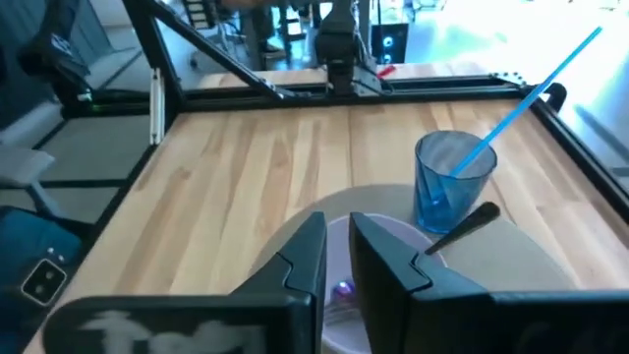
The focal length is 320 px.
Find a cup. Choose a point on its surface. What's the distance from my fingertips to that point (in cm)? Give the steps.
Where the fingertips would meet: at (344, 228), depth ≈ 10.9 cm
Cup: at (446, 193), depth ≈ 36.0 cm
Ahead = object depth − fingertip depth = 36.0 − 10.9 = 25.1 cm
Right of the fingertips ≈ 14.1 cm
Down from the fingertips ≈ 0.3 cm
Distance = √(ahead² + right² + down²) = √(25.1² + 14.1² + 0.3²) = 28.8 cm
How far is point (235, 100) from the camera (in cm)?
69.7
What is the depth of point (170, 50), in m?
0.63
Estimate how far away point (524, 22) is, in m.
3.08
